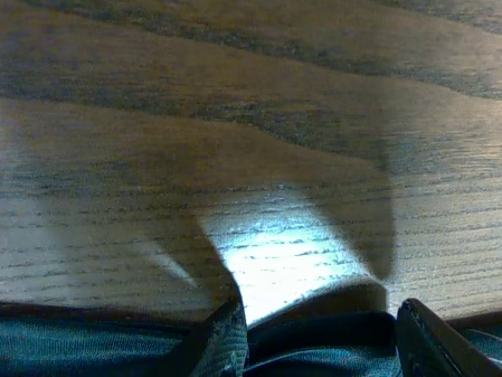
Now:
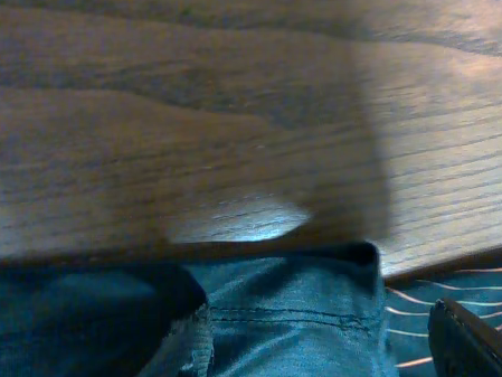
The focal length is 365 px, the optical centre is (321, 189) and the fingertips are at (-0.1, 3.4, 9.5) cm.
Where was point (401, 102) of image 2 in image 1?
out of view
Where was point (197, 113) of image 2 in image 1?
[312, 153]
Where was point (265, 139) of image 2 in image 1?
[369, 183]
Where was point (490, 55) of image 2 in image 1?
out of view
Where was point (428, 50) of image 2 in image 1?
out of view
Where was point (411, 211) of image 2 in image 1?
[485, 262]
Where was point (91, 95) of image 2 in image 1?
[216, 127]
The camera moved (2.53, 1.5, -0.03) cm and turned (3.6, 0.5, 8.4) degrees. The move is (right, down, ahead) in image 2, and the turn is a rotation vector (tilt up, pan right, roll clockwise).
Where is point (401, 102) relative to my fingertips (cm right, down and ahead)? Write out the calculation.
Match in image 1: out of view, so can't triangulate
Depth by eye ≈ 10.0 cm
Right of the camera = (x - centre x) · depth / focal length = (401 - 321) · 10.0 / 365 = 2.2 cm
Down from the camera = (y - centre y) · depth / focal length = (102 - 189) · 10.0 / 365 = -2.4 cm
Offset = (right, down, depth) - fingertips = (2.2, -2.4, 10.0) - (-0.1, 3.4, 9.5) = (2.3, -5.8, 0.5) cm
If I closed now, would that point be between the fingertips? no
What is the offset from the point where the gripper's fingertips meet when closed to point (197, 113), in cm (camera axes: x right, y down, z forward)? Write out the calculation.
Match in image 1: (312, 153)
Lens distortion: small
Corrected for the turn = (312, 153) rotated by (-3.6, -0.5, -8.4) degrees = (305, 178)
Parallax in x = 305 - 197 = 108 px
Pixels from centre = 305 - 321 = -16 px
Depth = (focal length · move right - pixels from centre · move ahead) / parallax = (365 · 2.53 - (-16) · (-0.03)) / 108 = (923.45 - 0.48) / 108 = 922.97 / 108 = 8.5 cm
Right of the camera = (x - centre x) · depth / focal length = (197 - 321) · 8.5 / 365 = -2.9 cm
Down from the camera = (y - centre y) · depth / focal length = (113 - 189) · 8.5 / 365 = -1.8 cm
Offset = (right, down, depth) - fingertips = (-2.9, -1.8, 8.5) - (-0.1, 3.4, 9.5) = (-2.8, -5.2, -1.0) cm
If I closed now, would that point be between the fingertips? no
